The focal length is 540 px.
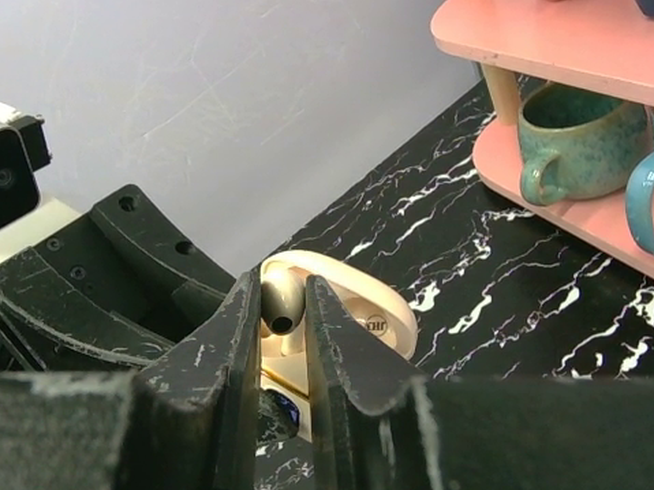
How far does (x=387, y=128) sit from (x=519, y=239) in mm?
316

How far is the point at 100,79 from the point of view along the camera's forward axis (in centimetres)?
57.1

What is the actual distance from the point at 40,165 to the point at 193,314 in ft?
0.318

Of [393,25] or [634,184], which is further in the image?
[393,25]

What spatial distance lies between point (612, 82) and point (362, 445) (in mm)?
365

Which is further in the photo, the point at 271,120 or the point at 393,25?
the point at 393,25

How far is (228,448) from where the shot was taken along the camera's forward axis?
0.064m

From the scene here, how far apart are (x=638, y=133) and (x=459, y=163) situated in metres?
0.239

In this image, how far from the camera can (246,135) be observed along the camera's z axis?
684 mm

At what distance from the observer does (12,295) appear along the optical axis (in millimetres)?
179

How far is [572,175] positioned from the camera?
1.541 feet

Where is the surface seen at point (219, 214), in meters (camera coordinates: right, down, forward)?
(-0.144, -0.040, 0.703)

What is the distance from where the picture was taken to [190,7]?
0.592 m

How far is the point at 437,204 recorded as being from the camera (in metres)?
0.639

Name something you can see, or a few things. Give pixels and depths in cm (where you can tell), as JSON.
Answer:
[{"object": "open case", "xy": [354, 305]}, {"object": "shelf", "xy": [585, 36], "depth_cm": 39.0}]

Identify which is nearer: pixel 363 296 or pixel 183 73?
pixel 363 296

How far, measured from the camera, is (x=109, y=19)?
21.79 inches

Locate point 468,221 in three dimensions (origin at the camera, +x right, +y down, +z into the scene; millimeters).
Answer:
(154, -26, 595)
